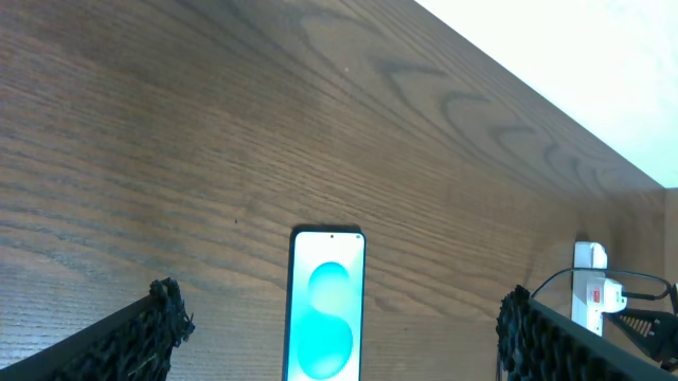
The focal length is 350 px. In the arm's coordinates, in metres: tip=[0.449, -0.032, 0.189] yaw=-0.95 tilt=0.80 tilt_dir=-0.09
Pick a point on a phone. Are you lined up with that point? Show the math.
Phone: pixel (325, 275)
Going straight down, the gripper lands at: (195, 260)
Error right in the picture: about 0.106 m
Error up in the picture: about -0.017 m
Picture right, in the arm's axes = (cos(yaw), sin(yaw)) = (cos(-0.95), sin(-0.95)) = (0.582, -0.813)
Picture up, in the arm's axes = (-sin(yaw), cos(yaw)) = (0.813, 0.582)
Move = error right * picture right + error up * picture up = 0.106 * (0.582, -0.813) + (-0.017) * (0.813, 0.582) = (0.048, -0.096) m
Goal = tip + move = (0.449, -0.032) + (0.048, -0.096) = (0.497, -0.128) m
Distance to move = sqrt(0.048^2 + (-0.096)^2) = 0.107 m
Lined up (within 0.02 m)? 0.107 >= 0.02, so no
